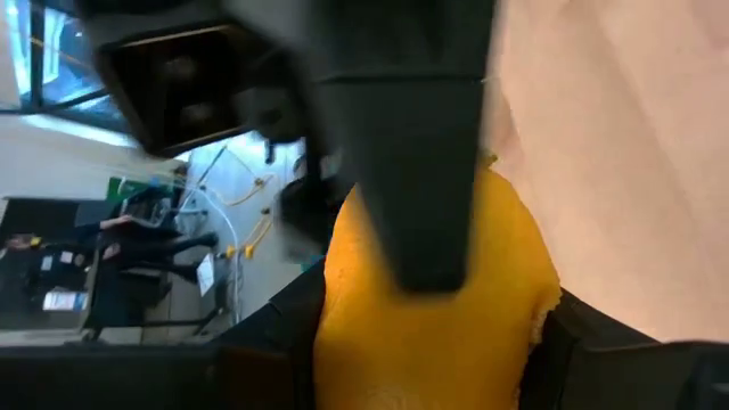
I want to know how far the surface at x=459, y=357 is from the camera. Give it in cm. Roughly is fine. Approx. 7cm.
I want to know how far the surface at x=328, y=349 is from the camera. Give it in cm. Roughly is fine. Approx. 7cm.
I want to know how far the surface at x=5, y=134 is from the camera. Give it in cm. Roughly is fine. Approx. 322cm.
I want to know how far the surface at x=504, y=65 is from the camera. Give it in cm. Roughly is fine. Approx. 37cm.
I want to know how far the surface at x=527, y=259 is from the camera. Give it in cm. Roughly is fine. Approx. 7cm.
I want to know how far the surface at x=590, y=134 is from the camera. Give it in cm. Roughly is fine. Approx. 29cm.
